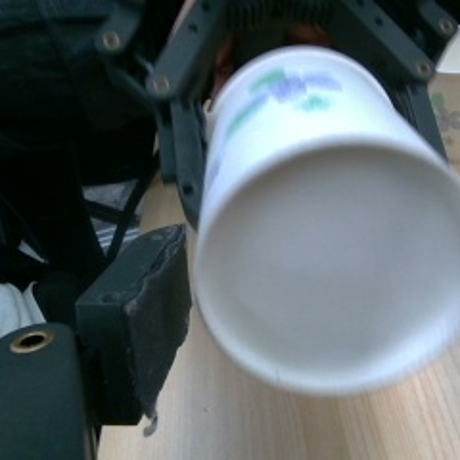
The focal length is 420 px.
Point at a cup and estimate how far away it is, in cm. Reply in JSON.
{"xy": [298, 234], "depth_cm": 8.0}
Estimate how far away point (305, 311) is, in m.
0.09
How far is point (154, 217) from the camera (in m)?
0.36
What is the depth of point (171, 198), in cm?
37.8
